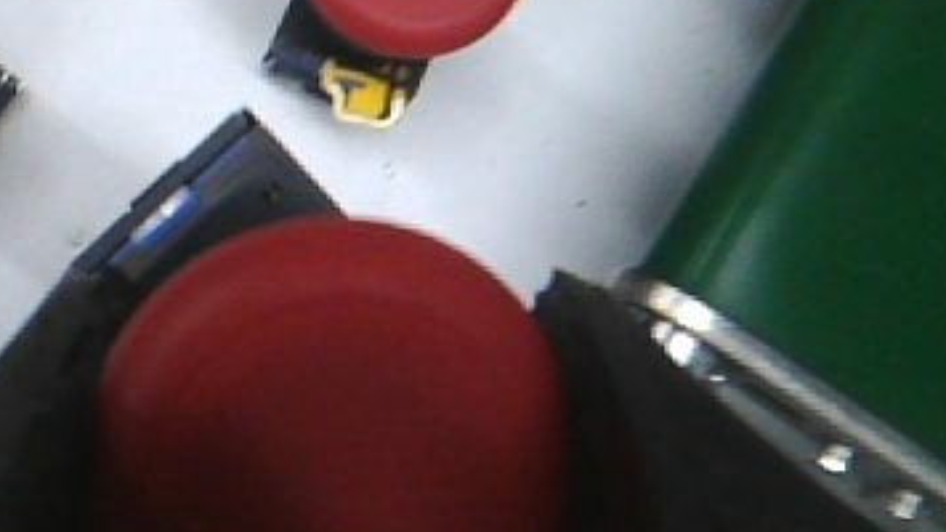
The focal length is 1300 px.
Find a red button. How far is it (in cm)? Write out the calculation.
Position in the image: (330, 405)
Endpoints: (100, 470), (562, 481)
Size in the image = sqrt((562 - 100)^2 + (481 - 470)^2) = 462 px
Real size: about 3.8 cm
Depth = focal length * real size / size in the image = 1300 * 3.8 / 462 = 10.7 cm
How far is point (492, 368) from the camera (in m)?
0.106
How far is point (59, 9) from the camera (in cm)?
27.1
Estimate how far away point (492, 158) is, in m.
0.277
